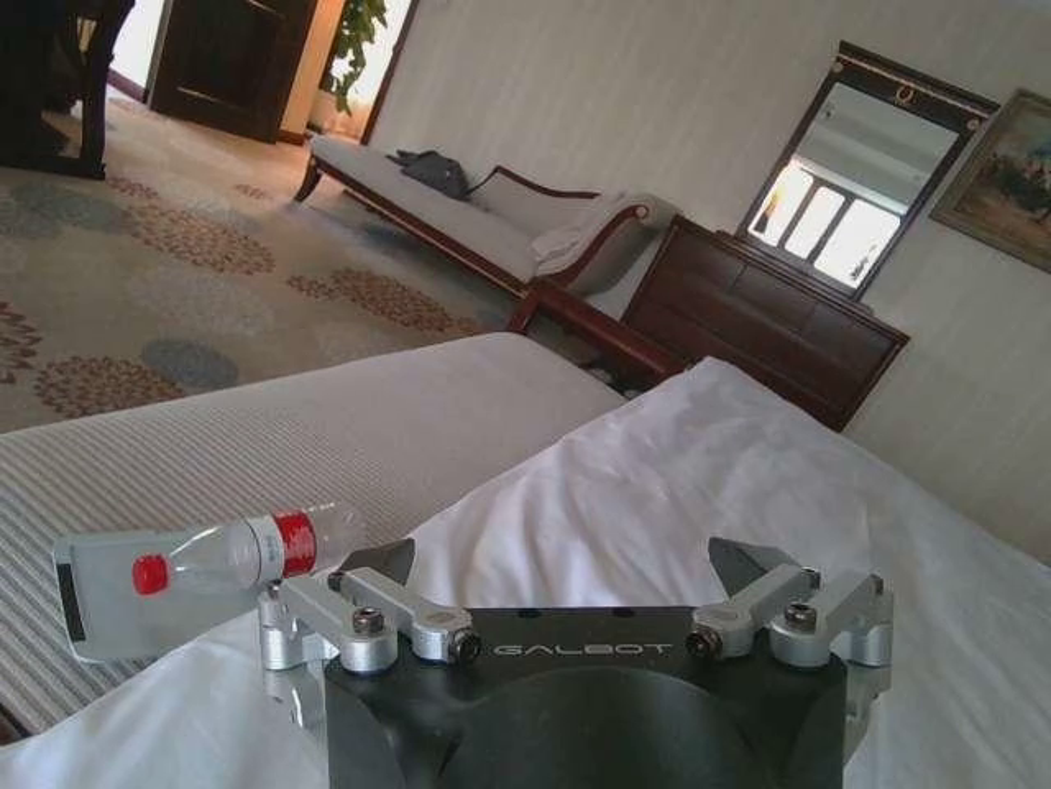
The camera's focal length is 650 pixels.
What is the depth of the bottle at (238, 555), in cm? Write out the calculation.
Real size: about 21.1 cm
Edges: (134, 580), (363, 526)
Apparent size = sqrt((363 - 134)^2 + (580 - 526)^2) = 235 px
Depth = focal length * real size / apparent size = 650 * 21.1 / 235 = 58.4 cm
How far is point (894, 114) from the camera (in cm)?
302.6
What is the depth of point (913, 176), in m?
3.047
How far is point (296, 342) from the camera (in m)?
2.131
